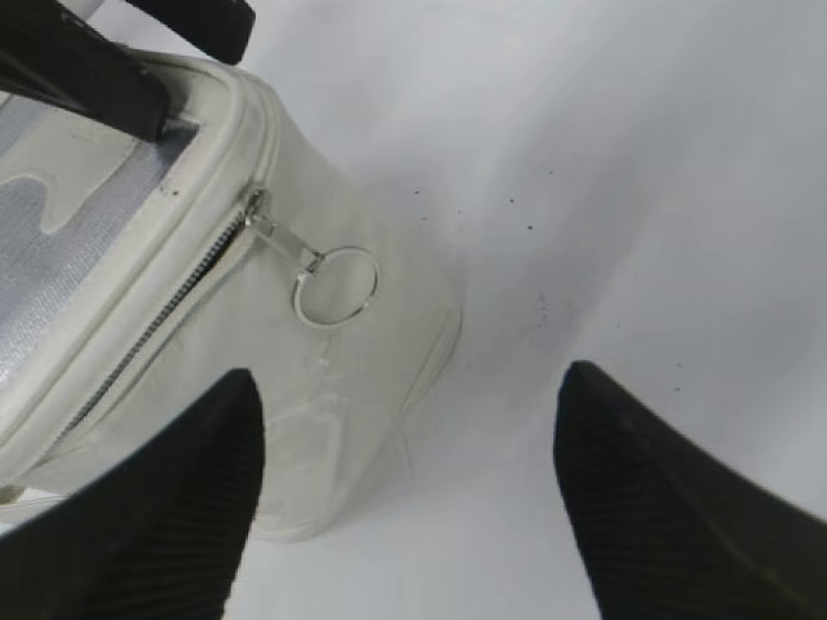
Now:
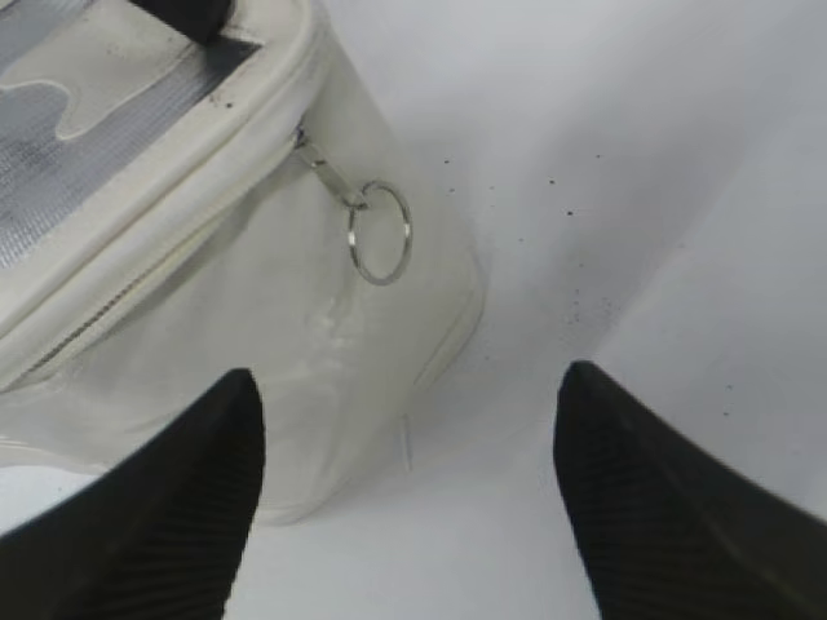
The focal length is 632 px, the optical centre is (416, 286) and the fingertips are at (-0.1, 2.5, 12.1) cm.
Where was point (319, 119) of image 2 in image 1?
[265, 190]
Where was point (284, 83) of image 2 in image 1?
[218, 166]
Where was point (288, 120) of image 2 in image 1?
[226, 200]
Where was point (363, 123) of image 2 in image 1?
[311, 184]
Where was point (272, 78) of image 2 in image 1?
[206, 163]
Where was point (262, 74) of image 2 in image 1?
[199, 160]
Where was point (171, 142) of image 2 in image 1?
[133, 232]
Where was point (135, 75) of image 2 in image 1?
[100, 161]
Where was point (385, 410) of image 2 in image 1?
[383, 426]
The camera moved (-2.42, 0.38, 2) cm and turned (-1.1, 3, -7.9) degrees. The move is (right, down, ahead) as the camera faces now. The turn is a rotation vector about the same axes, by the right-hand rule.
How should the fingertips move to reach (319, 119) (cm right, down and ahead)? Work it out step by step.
In image 1: (265, 190)
Lens distortion: small
Without the rotation = (265, 190) rotated by (1.1, -3, 7.9) degrees = (245, 154)
Shift in x = 245 - 319 = -74 px
Pixels from centre = 245 - 416 = -171 px
Depth = (focal length * move right - pixels from centre * move ahead) / shift = (632 * (-2.42) - (-171) * 2) / (-74) = (-1529.44 - (-342)) / (-74) = -1187.44 / (-74) = 16.0 cm
Right of the camera = (x - centre x) * depth / focal length = (319 - 416) * 16.0 / 632 = -2.5 cm
Down from the camera = (y - centre y) * depth / focal length = (119 - 286) * 16.0 / 632 = -4.2 cm
From the fingertips = (right, down, depth) - fingertips = (-2.5, -4.2, 16.0) - (-0.1, 2.5, 12.1) = (-2.4, -6.7, 3.9) cm
Would closing now pinch that exact spot? no
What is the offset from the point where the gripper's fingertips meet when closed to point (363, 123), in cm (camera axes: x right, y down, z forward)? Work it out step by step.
In image 1: (311, 184)
Lens distortion: small
Without the rotation = (311, 184) rotated by (1.1, -3, 7.9) degrees = (292, 155)
Shift in x = 292 - 363 = -71 px
Pixels from centre = 292 - 416 = -124 px
Depth = (focal length * move right - pixels from centre * move ahead) / shift = (632 * (-2.42) - (-124) * 2) / (-71) = (-1529.44 - (-248)) / (-71) = -1281.44 / (-71) = 18.0 cm
Right of the camera = (x - centre x) * depth / focal length = (363 - 416) * 18.0 / 632 = -1.5 cm
Down from the camera = (y - centre y) * depth / focal length = (123 - 286) * 18.0 / 632 = -4.6 cm
From the fingertips = (right, down, depth) - fingertips = (-1.5, -4.6, 18.0) - (-0.1, 2.5, 12.1) = (-1.4, -7.1, 5.9) cm
Would closing now pinch that exact spot? no
